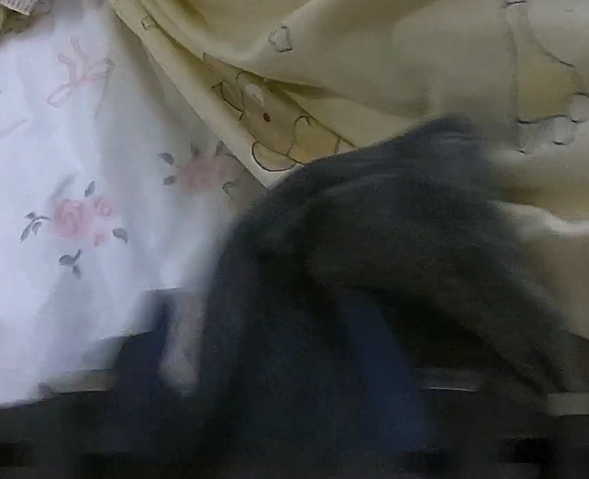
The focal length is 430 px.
1. what depth is point <366, 80> at
A. 1.3 inches
B. 0.7 inches
C. 4.5 inches
D. 2.4 inches
C
2. what depth is point <171, 15> at
A. 1.6 inches
B. 0.8 inches
C. 6.0 inches
D. 3.1 inches
C
3. what depth is point <12, 258> at
A. 9.3 inches
B. 4.3 inches
C. 6.4 inches
D. 3.0 inches
C
4. what depth is point <581, 264> at
A. 3.8 inches
B. 23.8 inches
C. 6.9 inches
D. 12.8 inches
A
